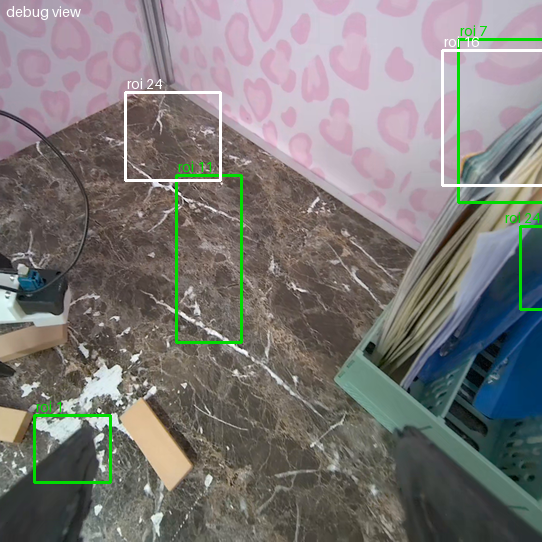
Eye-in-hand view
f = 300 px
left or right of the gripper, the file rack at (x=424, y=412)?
right
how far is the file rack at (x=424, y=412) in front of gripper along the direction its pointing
around 0.123 m
